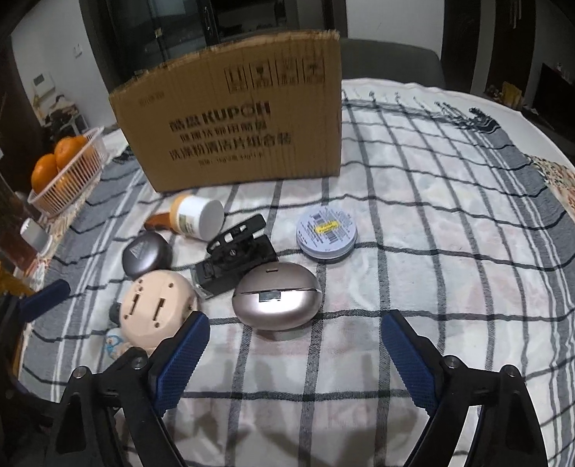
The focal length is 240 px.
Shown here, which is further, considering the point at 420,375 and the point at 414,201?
the point at 414,201

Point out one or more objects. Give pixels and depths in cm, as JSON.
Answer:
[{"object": "checked cloth", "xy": [445, 252], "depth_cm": 17.8}, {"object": "round tin", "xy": [326, 232], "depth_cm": 18.6}, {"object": "silver egg-shaped case", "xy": [278, 301], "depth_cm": 15.0}]

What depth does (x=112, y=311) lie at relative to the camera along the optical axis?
17.6cm

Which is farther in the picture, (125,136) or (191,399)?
(125,136)

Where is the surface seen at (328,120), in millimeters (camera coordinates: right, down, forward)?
(36, -100, 191)

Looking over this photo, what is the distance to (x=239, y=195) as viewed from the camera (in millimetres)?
254

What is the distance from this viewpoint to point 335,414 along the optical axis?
118 millimetres

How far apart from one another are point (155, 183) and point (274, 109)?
0.180m

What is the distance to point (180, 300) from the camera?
0.152 metres

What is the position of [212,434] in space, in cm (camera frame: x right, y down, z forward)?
(-5.4, 13.8, 11.5)

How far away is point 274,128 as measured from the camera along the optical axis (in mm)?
203

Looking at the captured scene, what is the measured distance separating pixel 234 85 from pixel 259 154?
0.252 feet

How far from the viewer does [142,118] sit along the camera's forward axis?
0.189 m

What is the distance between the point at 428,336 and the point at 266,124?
0.720 ft

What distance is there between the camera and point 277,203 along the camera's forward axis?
23.8 centimetres

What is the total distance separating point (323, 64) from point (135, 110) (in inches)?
7.18

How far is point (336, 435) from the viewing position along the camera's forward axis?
0.109m

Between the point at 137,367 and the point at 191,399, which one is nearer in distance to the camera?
the point at 137,367
